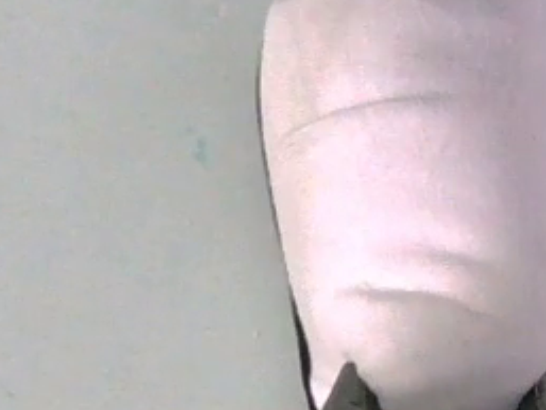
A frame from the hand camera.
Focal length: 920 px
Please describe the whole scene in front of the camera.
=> A large, pale pinkish-white object with a smooth surface and a few soft creases fills the right side of the view. It lies against a plain grey surface that has a faint bluish-green mark on it. Dark tips, probably the gripper's fingers, poke in at the bottom edge.
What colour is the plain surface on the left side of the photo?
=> Light grey
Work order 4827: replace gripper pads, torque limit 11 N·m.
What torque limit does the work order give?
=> The work order gives a torque limit of 11 N·m.
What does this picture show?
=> It shows a close view of a pale, creased object on a plain grey surface, with dark gripper tips at the bottom edge.
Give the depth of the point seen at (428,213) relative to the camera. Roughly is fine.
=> 123mm
